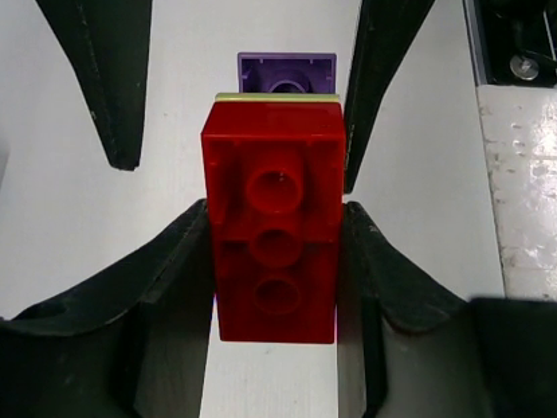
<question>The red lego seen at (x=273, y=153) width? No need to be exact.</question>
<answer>3 centimetres</answer>
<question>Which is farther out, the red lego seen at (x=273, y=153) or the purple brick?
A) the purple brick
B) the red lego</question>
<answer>A)</answer>
